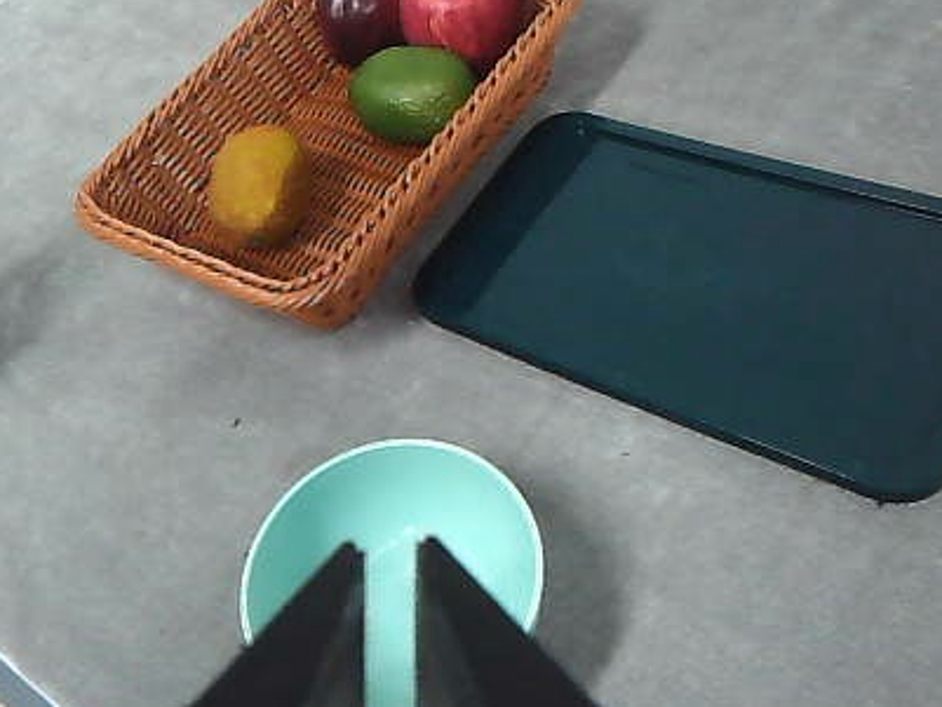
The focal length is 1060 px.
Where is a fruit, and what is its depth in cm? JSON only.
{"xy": [409, 90], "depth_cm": 58.5}
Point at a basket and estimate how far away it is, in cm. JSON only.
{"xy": [276, 76], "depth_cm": 66.5}
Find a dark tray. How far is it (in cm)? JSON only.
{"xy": [818, 318], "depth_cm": 48.8}
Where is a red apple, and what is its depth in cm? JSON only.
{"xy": [456, 5], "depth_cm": 59.6}
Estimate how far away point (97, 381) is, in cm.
58.6
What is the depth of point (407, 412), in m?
0.520
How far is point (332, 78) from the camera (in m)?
0.684
